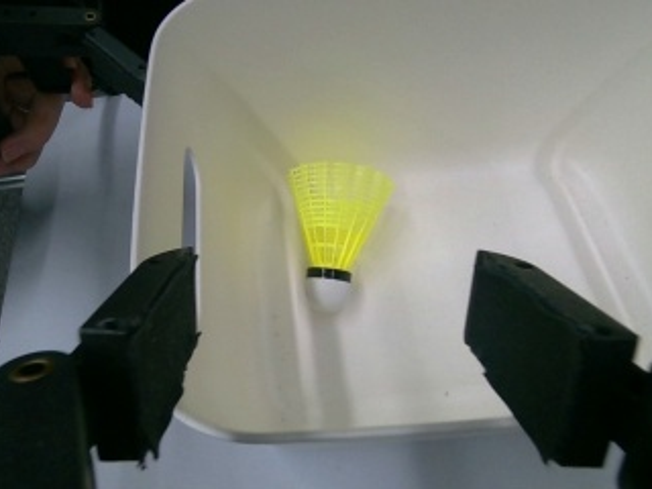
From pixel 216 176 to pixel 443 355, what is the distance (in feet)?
0.520

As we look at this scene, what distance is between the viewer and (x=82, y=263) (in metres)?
0.287

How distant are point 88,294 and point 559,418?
28.0cm

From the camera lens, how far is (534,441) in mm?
81

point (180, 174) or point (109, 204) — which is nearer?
point (180, 174)

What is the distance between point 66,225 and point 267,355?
0.583 feet

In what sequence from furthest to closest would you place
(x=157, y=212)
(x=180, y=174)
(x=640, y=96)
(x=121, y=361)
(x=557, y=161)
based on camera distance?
(x=557, y=161) > (x=640, y=96) > (x=180, y=174) > (x=157, y=212) > (x=121, y=361)

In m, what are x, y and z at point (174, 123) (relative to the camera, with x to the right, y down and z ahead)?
(-0.064, -0.051, 0.181)

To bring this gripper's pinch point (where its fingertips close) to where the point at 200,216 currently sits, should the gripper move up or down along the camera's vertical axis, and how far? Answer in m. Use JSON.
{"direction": "up", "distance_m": 0.021}

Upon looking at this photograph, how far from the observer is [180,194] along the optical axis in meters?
0.174

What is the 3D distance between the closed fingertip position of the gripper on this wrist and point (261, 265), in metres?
0.163

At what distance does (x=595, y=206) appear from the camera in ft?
0.973

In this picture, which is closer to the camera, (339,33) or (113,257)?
(339,33)

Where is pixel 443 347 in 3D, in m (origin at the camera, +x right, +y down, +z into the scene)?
(0.065, 0.058, 0.256)

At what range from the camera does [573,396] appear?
7.2 centimetres

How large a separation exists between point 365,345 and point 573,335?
19.2cm

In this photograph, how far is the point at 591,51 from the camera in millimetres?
253

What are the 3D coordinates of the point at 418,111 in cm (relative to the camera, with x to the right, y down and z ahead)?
(5.5, -8.0, 27.2)

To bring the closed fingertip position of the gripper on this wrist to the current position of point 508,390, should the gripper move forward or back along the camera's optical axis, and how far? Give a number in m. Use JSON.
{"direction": "back", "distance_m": 0.024}

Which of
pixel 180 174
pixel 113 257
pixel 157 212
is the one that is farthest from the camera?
pixel 113 257

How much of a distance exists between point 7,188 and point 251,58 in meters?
1.236

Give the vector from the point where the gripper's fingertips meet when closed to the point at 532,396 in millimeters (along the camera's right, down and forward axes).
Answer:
(37, 18, -31)

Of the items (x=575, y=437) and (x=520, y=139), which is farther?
(x=520, y=139)

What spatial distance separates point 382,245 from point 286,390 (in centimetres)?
10.8

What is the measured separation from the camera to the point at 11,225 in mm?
1078

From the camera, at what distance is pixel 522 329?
0.084 m

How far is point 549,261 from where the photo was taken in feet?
0.926
